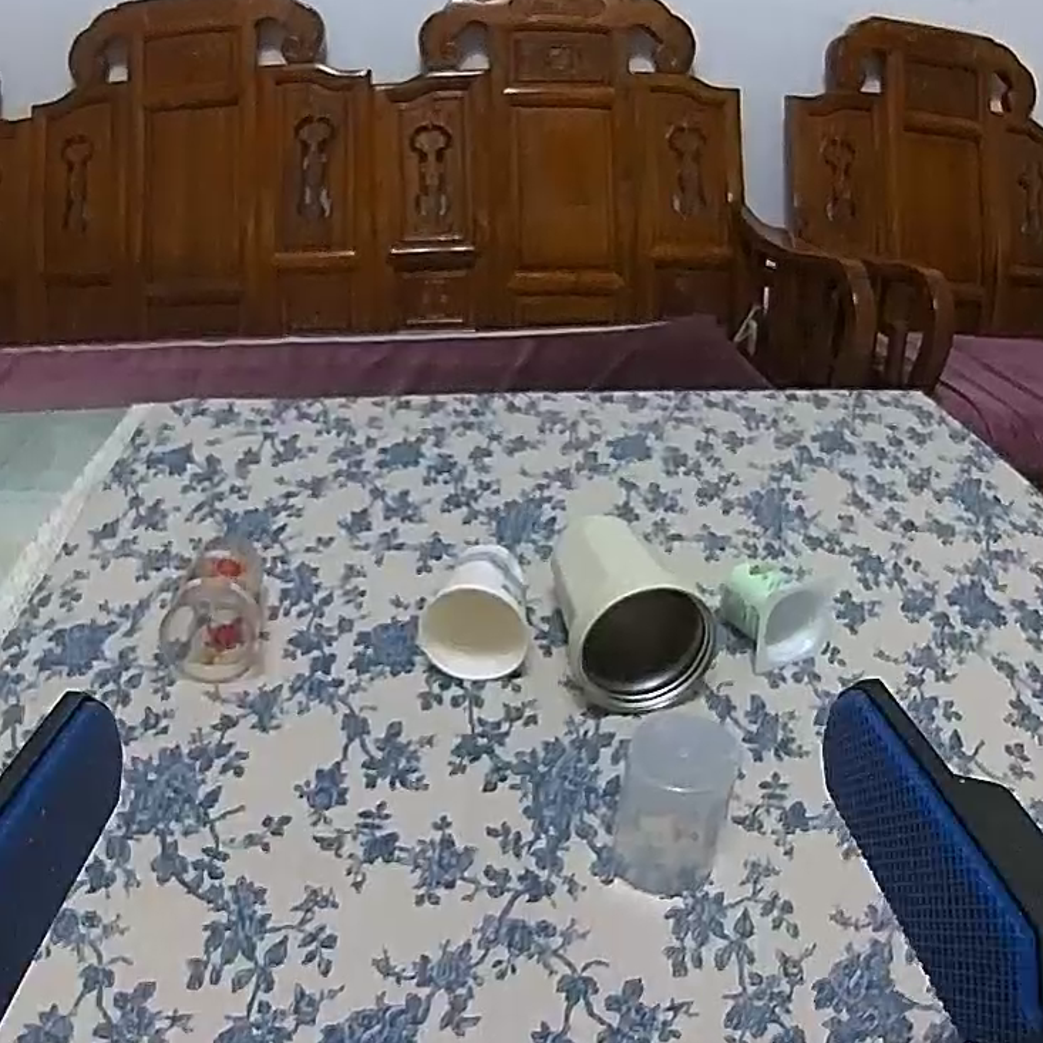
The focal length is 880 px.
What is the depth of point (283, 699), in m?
0.545
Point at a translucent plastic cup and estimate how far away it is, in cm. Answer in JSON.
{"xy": [685, 761], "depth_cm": 38.6}
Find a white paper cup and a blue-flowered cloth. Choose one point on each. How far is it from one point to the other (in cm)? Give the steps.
White paper cup: at (471, 626), depth ≈ 55.9 cm
Blue-flowered cloth: at (352, 954), depth ≈ 37.1 cm
Difference in the image plane ≈ 14.2 cm
Depth difference = 55.9 − 37.1 = 18.8 cm
Distance = √(difference in the image plane² + depth difference²) = √(14.2² + 18.8²) = 23.6 cm
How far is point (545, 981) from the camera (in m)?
0.357
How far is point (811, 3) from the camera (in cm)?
150.9
